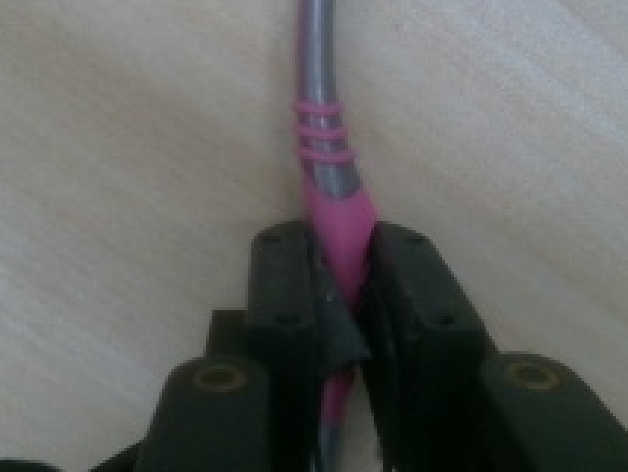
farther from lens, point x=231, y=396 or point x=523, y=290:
point x=523, y=290
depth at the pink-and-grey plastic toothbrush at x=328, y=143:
10.0 cm
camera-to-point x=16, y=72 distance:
10.7 cm
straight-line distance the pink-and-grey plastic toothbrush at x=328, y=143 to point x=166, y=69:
3.1 cm
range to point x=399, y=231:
9.7 cm
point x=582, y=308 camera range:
11.6 cm
